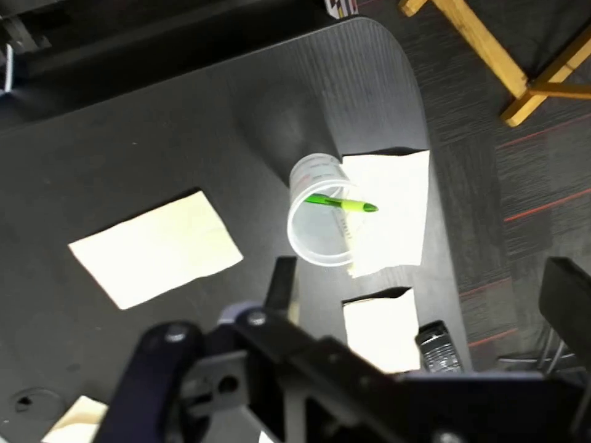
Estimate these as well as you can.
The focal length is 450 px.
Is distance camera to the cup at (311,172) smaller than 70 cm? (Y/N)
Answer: Y.
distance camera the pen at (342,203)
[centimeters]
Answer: Relative to the camera, the pen at (342,203) sits at a depth of 45.6 cm.
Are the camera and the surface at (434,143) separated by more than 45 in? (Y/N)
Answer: Y.
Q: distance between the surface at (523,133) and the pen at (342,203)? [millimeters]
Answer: In the real scene, the surface at (523,133) and the pen at (342,203) are separated by 1350 mm, point to point.
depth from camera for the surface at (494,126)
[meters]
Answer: The surface at (494,126) lies at roughly 1.512 m from the camera.
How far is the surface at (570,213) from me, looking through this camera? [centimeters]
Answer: Looking through the camera, the surface at (570,213) is about 172.9 cm away.
